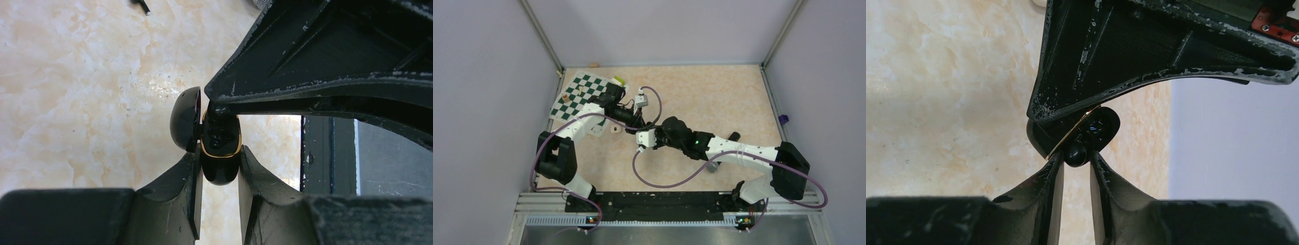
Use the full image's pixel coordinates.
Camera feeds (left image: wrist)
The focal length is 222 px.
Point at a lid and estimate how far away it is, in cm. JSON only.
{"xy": [185, 118], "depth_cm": 11.3}
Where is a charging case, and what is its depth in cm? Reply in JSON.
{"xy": [220, 145], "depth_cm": 11.7}
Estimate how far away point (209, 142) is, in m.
0.118
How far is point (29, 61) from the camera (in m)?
0.234
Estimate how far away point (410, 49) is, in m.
0.078
